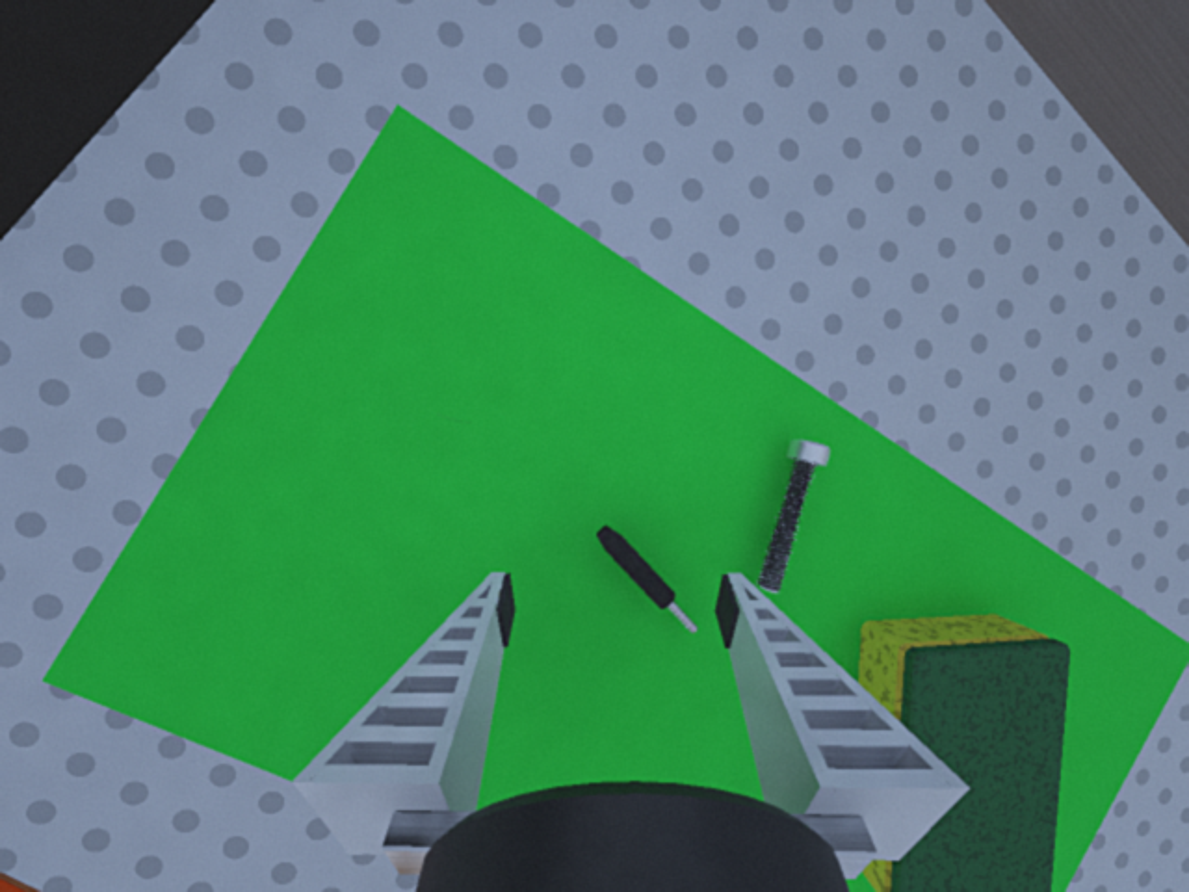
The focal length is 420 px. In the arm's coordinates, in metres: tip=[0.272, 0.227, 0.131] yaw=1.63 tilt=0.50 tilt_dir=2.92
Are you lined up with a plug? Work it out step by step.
Plug: at (641, 575)
Where the gripper would land: (597, 554)
Gap right in the picture ≈ 0.017 m
Gap up in the picture ≈ -0.005 m
Picture right, in the arm's axes = (cos(yaw), sin(yaw)) = (cos(1.63), sin(1.63)) = (-0.059, 0.998)
Picture up, in the arm's axes = (-sin(yaw), cos(yaw)) = (-0.998, -0.059)
Move = gap right * picture right + gap up * picture up = 0.017 * (-0.059, 0.998) + (-0.005) * (-0.998, -0.059) = (0.004, 0.017) m
New position = tip + move = (0.272, 0.227) + (0.004, 0.017) = (0.276, 0.244) m
Distance to move = sqrt(0.004^2 + 0.017^2) = 0.017 m
Lined up (within 0.02 m)? 0.017 < 0.02, so yes
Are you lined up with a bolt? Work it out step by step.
Bolt: at (788, 521)
Where the gripper would land: (597, 554)
Gap right in the picture ≈ 0.077 m
Gap up in the picture ≈ 0.014 m
Picture right, in the arm's axes = (cos(yaw), sin(yaw)) = (cos(1.63), sin(1.63)) = (-0.059, 0.998)
Picture up, in the arm's axes = (-sin(yaw), cos(yaw)) = (-0.998, -0.059)
Move = gap right * picture right + gap up * picture up = 0.077 * (-0.059, 0.998) + 0.014 * (-0.998, -0.059) = (-0.019, 0.076) m
New position = tip + move = (0.272, 0.227) + (-0.019, 0.076) = (0.253, 0.303) m
Distance to move = sqrt((-0.019)^2 + 0.076^2) = 0.078 m
Lined up (within 0.02 m)? 0.078 >= 0.02, so no
